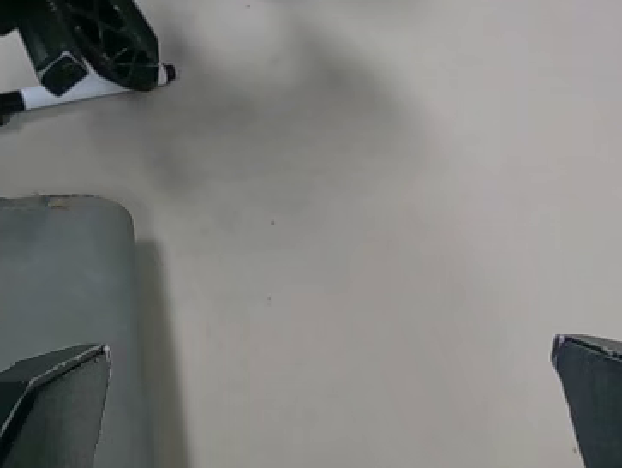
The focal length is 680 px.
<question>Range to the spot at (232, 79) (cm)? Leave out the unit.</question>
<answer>31.2</answer>
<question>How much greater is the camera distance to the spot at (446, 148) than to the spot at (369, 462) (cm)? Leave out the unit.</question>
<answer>10.4</answer>
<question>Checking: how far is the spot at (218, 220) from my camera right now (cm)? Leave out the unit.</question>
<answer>26.0</answer>
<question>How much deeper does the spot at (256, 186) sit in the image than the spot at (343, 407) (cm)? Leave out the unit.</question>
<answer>4.8</answer>
